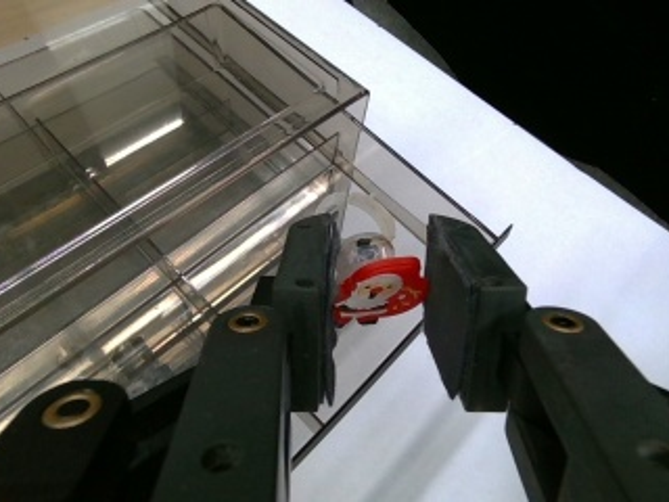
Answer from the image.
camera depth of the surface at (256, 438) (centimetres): 5
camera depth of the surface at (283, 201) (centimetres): 16
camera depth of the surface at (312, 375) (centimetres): 8
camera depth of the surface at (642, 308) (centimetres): 24
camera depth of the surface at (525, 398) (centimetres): 7
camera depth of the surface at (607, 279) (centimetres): 24
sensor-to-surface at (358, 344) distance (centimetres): 21
